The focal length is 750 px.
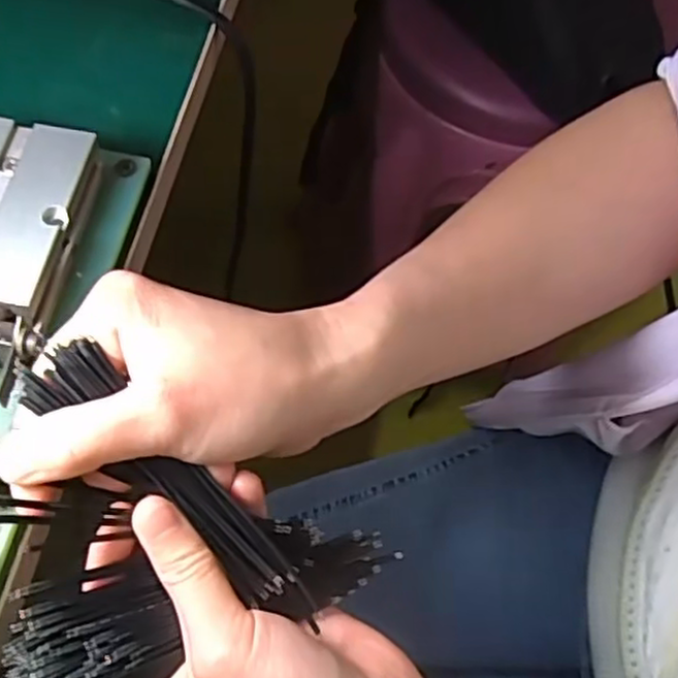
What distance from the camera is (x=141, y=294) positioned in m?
0.227

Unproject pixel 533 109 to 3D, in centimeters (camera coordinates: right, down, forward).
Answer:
(16.1, -19.4, 69.4)

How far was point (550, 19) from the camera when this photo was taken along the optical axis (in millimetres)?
699

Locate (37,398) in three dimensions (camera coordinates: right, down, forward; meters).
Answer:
(-0.090, 0.018, 0.210)

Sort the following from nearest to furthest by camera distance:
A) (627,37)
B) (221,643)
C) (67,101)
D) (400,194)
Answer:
(221,643) < (67,101) < (627,37) < (400,194)

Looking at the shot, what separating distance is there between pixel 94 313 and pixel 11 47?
16.8 cm

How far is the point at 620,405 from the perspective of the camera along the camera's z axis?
36.1 centimetres

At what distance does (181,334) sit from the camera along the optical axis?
220mm

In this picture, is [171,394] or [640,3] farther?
[640,3]

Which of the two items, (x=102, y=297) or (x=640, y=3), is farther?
(x=640, y=3)

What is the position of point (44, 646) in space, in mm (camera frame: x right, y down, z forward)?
(-87, 91, 204)

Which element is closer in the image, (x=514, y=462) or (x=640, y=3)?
(x=514, y=462)

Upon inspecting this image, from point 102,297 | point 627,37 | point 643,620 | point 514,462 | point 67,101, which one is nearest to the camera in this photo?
point 102,297

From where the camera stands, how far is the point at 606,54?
691 mm

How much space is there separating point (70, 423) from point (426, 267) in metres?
0.133

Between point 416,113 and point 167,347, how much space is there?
22.75 inches

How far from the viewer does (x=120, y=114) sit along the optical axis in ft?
1.023

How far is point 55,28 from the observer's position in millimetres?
326

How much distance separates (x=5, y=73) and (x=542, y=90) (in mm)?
503

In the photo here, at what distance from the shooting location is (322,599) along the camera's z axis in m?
0.243

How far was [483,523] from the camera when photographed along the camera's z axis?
454mm

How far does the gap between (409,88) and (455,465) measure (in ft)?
1.279

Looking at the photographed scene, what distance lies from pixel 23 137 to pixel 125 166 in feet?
0.126
